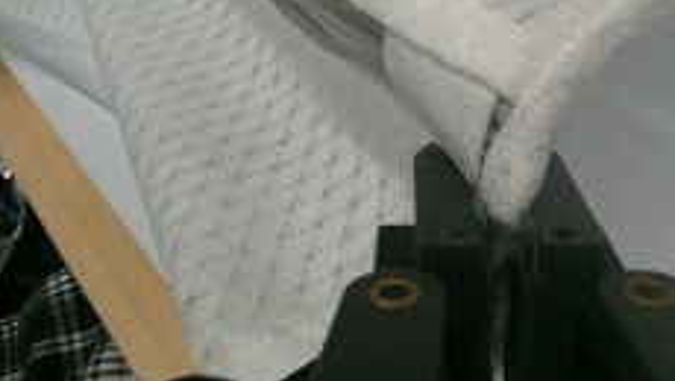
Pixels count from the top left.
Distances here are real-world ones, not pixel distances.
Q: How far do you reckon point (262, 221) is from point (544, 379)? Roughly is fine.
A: about 100 mm
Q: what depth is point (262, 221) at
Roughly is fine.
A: about 166 mm
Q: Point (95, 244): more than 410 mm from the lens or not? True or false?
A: false
